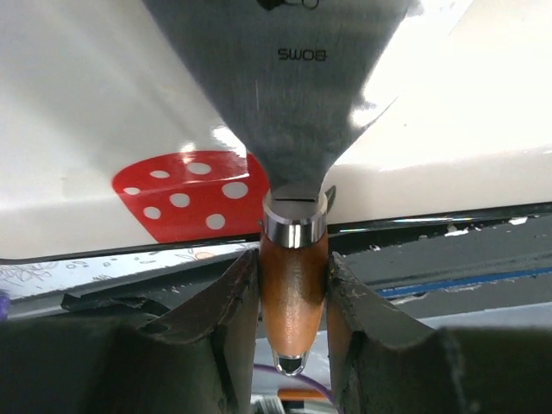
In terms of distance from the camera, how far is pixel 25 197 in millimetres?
148

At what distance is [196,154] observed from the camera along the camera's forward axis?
0.408 ft

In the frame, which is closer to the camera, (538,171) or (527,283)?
(538,171)

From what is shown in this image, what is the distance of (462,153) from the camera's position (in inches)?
4.71

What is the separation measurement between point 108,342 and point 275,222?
78mm

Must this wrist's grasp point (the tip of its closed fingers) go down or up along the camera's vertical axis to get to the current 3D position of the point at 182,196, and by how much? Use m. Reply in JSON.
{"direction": "up", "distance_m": 0.024}

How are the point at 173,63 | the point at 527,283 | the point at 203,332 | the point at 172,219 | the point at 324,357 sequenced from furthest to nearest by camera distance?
the point at 324,357, the point at 527,283, the point at 172,219, the point at 173,63, the point at 203,332

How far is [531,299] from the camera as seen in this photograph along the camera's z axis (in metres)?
0.233

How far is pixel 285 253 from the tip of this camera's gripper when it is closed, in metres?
0.033

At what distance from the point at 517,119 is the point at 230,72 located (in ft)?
0.282

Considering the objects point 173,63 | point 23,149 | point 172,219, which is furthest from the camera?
point 172,219

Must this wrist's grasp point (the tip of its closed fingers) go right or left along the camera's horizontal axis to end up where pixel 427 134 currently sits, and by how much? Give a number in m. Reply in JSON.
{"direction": "right", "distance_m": 0.041}

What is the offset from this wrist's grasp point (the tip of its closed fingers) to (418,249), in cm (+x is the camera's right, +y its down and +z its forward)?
(6.6, 0.1, 3.4)

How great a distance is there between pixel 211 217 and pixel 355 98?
8.9 cm

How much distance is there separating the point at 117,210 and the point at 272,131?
91 millimetres

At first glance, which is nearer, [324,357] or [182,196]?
[182,196]

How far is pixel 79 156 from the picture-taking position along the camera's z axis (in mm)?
127

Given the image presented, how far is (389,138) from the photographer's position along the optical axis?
0.379 ft

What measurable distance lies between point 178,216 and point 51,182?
46 mm

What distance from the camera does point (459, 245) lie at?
0.178 metres

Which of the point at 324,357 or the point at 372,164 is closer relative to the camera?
the point at 372,164

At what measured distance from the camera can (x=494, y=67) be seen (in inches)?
3.63

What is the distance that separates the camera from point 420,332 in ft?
0.223

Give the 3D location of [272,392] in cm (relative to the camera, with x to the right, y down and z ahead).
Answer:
(-0.4, 30.2, 60.0)

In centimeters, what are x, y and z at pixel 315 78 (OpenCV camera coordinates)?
(0.9, -2.8, 8.0)

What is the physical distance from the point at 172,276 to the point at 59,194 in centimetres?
9.3

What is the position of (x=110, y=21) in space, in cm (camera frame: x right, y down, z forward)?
(-3.8, -4.2, 8.7)
